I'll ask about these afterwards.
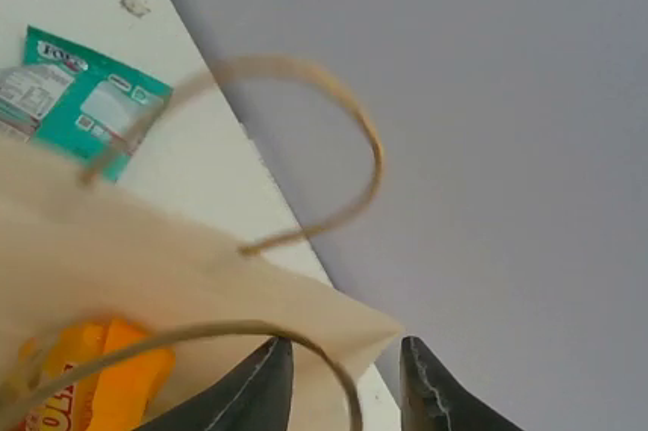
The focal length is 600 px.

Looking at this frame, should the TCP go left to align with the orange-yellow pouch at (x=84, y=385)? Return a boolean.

true

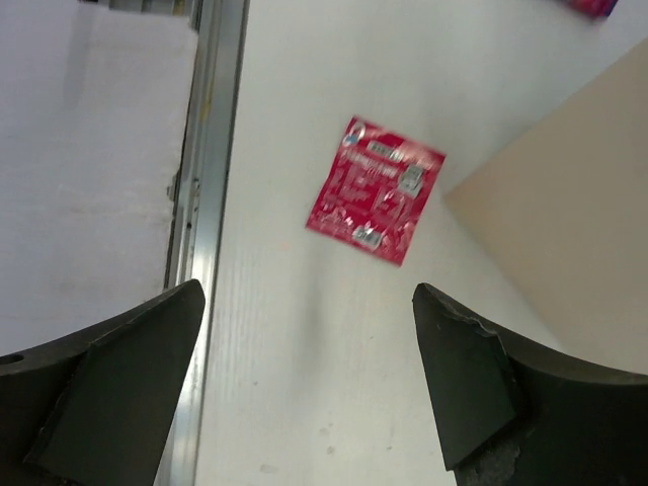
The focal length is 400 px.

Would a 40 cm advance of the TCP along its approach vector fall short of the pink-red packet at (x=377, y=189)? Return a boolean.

false

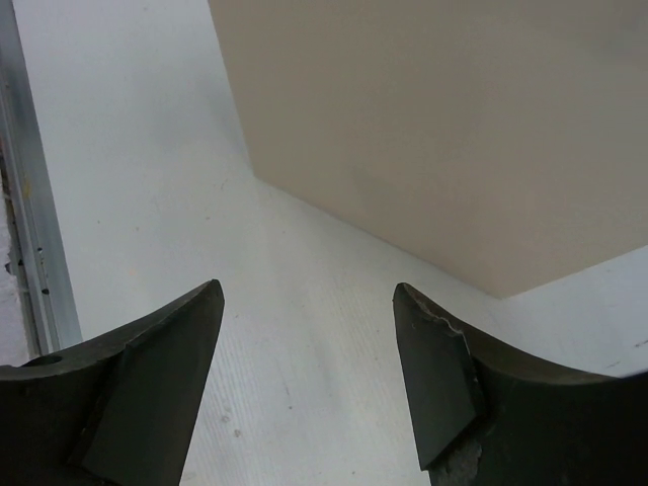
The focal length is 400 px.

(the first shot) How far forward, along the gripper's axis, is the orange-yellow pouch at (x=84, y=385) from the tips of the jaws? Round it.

10 cm ahead.

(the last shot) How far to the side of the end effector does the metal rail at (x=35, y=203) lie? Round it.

Around 27 cm to the left.

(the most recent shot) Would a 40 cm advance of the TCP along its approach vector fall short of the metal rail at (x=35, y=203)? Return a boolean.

false

